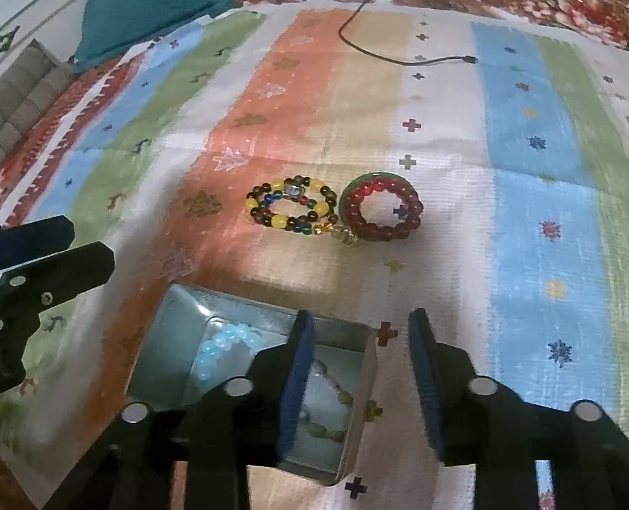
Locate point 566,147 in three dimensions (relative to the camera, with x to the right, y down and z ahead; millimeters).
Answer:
(279, -121, 306)

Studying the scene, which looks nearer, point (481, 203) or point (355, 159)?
point (481, 203)

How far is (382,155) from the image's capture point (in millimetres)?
337

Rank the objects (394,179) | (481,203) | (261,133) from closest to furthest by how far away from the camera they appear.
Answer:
(481,203)
(394,179)
(261,133)

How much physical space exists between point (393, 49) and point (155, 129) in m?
0.356

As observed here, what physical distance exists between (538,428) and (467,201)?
26.6 centimetres

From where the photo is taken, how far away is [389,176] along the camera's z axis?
32.1 cm

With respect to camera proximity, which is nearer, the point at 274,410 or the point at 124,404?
the point at 274,410

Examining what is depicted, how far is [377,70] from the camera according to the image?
0.419 metres

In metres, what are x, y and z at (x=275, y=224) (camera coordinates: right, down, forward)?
(-0.034, -0.027, 0.311)

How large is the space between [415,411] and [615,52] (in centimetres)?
74.0

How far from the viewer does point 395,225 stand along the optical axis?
0.296 metres

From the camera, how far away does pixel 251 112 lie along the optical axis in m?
0.407

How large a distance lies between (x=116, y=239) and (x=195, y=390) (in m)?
0.190

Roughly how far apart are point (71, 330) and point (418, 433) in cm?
32.4

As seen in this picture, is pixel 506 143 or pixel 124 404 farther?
pixel 506 143

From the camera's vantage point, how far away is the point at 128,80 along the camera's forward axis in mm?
541

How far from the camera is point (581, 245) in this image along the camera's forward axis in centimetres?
25.1

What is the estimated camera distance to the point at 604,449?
4.5 centimetres

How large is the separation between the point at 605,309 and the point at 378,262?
0.205 meters

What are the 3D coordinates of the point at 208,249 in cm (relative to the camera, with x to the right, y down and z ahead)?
(-9.6, -0.4, 30.9)

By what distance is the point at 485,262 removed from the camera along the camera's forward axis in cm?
26.3

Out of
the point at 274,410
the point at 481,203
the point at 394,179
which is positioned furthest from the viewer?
the point at 394,179
